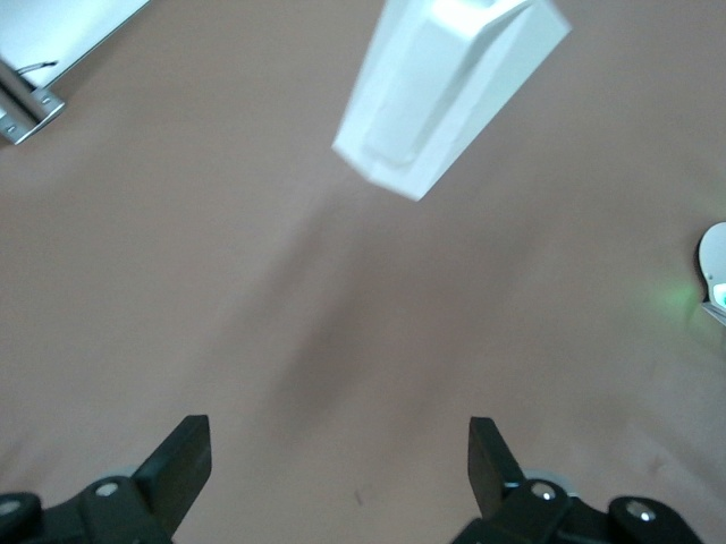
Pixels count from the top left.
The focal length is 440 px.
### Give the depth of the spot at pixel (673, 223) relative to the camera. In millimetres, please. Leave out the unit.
754

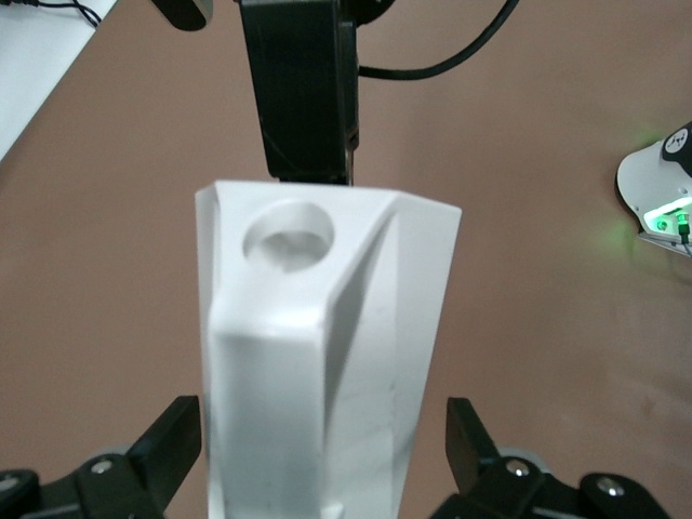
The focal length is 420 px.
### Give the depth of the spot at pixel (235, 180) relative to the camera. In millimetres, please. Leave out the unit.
651

